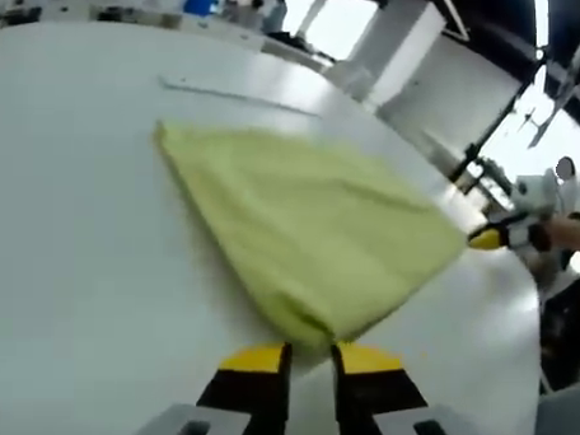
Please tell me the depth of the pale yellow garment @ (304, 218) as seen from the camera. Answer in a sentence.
In camera coordinates, the pale yellow garment @ (304, 218) has a depth of 20.1 centimetres.
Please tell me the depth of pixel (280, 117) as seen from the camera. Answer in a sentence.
In camera coordinates, pixel (280, 117) has a depth of 36.9 centimetres.
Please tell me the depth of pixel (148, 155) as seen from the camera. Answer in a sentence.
In camera coordinates, pixel (148, 155) has a depth of 17.9 centimetres.
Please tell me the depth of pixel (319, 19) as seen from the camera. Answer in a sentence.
In camera coordinates, pixel (319, 19) has a depth of 457.5 centimetres.
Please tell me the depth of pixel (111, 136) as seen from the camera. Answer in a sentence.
In camera coordinates, pixel (111, 136) has a depth of 17.4 centimetres.
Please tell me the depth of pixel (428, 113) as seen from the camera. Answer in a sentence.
In camera coordinates, pixel (428, 113) has a depth of 394.5 centimetres.
